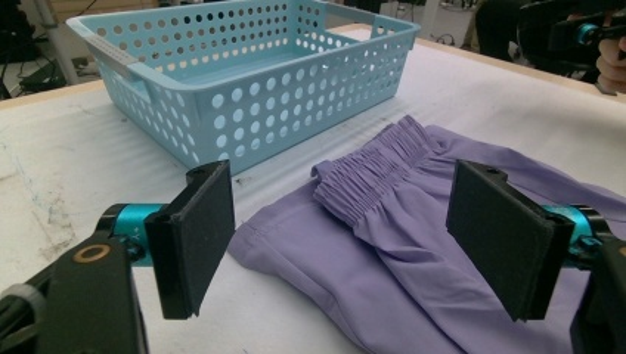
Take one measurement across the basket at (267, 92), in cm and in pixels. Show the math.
Real size ≈ 31.5 cm
Edge pixels: (112, 99), (403, 68)
Apparent size = √((403 − 112)² + (99 − 68)²) = 293 px
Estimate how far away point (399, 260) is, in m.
0.178
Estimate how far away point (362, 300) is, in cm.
16.2
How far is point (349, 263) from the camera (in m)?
0.181
